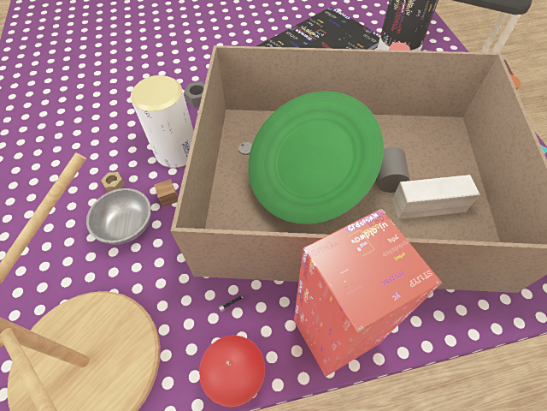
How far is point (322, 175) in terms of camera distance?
48.0 cm

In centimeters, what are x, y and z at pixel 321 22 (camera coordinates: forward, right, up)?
(74.1, 9.6, 36.4)

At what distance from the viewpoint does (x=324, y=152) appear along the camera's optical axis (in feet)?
1.60

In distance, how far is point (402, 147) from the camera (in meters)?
0.58

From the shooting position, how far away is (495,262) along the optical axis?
38.7 centimetres

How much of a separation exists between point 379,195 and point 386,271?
28.2 cm

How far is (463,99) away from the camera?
57.9cm

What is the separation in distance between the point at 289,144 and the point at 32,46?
58.8cm

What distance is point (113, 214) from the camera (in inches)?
20.24

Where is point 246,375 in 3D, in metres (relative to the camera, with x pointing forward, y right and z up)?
(0.355, -0.026, -0.162)

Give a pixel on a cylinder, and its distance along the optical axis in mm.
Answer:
(392, 169), 500 mm

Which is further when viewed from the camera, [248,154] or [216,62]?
[248,154]

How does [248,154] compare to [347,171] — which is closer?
[347,171]

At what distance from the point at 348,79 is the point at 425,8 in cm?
17.5

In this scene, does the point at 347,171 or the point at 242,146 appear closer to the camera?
the point at 347,171

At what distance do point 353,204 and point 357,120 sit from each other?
0.11 m

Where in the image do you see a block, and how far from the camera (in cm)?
[434,197], 47.2 cm

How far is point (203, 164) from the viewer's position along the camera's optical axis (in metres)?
0.48

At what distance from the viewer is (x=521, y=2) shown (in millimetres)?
1270

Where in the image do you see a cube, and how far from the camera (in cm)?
(166,193), 51.0 cm

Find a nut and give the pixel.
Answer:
(110, 179)
